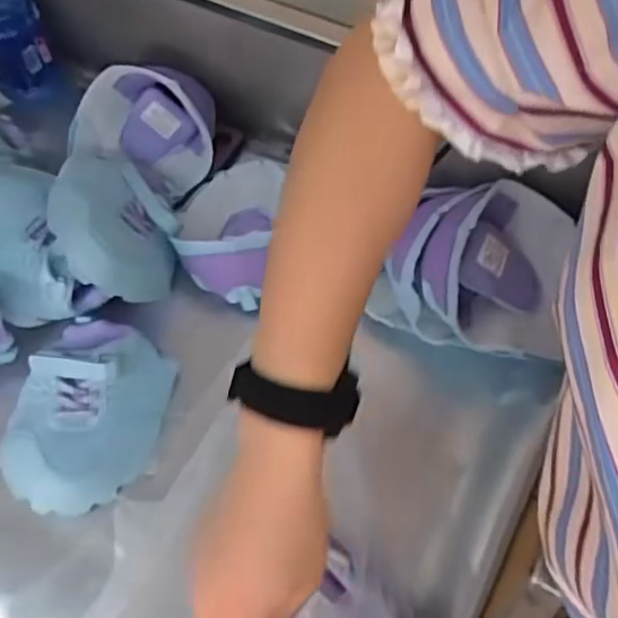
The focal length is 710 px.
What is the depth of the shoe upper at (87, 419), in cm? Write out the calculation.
Opposite edges: (121, 324), (57, 516)
Actual size ≈ 16.0 cm
Size in the image = sqrt((121 - 57)^2 + (516 - 324)^2) = 202 px
Depth = focal length * actual size / size in the image = 710 * 16.0 / 202 = 56.2 cm
